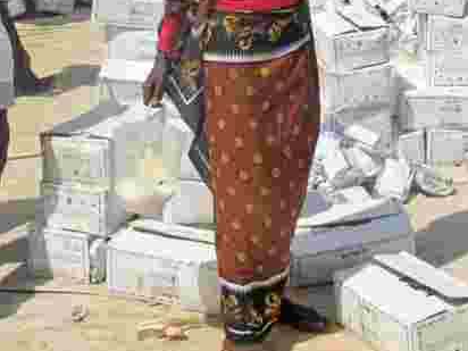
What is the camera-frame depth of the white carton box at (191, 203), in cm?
478.9
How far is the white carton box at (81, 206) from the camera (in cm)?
458.6
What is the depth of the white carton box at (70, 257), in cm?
458.2
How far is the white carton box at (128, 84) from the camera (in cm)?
557.4
